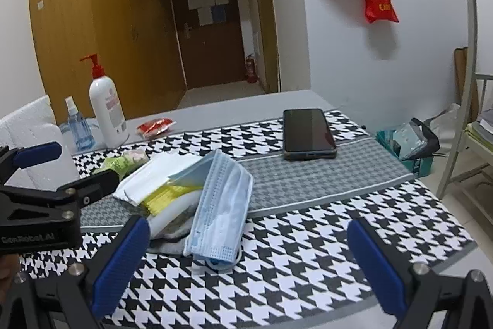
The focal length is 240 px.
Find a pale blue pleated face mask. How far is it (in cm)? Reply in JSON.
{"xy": [213, 240], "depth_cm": 18.2}
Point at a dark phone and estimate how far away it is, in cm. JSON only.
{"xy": [308, 138], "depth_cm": 34.9}
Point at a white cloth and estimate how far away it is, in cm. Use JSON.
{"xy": [136, 187], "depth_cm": 25.6}
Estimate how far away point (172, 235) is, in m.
0.209
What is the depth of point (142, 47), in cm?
197.3
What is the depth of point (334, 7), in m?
1.117
